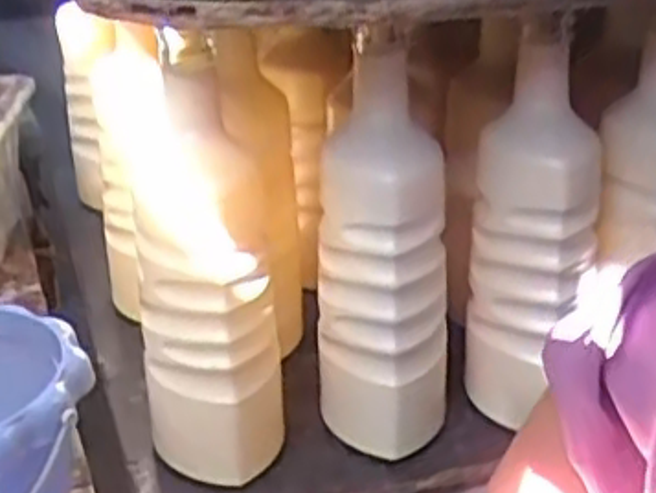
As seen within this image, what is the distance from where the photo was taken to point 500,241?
1.820 ft

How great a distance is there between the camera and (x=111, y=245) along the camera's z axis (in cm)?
75.8

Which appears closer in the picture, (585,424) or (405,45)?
(585,424)

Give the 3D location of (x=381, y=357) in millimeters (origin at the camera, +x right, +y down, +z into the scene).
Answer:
(29, 60, 551)

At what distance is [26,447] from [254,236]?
0.146 metres

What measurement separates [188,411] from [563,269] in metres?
0.215

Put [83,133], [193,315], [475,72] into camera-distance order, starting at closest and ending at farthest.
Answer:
[193,315] < [475,72] < [83,133]

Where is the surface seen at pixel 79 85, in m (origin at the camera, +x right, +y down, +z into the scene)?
(-0.230, -0.149, 0.963)

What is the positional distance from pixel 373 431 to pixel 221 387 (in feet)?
0.316

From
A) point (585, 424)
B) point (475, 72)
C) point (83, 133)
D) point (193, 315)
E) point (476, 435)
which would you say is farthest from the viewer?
point (83, 133)

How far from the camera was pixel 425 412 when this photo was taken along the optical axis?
1.892 ft

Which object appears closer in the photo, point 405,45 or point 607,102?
point 405,45

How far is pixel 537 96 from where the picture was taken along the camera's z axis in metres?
0.536

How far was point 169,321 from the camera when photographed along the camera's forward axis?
0.532 metres

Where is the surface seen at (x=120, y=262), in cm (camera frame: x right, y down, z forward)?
(-15.1, 1.1, 75.2)

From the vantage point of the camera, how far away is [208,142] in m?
0.538

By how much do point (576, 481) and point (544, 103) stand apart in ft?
0.728

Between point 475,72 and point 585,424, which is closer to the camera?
point 585,424

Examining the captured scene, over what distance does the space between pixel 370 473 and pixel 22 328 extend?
21.0 cm

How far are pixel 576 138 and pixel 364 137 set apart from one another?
0.366 ft

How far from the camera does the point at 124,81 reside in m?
0.712

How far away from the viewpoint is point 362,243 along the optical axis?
52.7 cm

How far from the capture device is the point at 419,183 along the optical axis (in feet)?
1.748
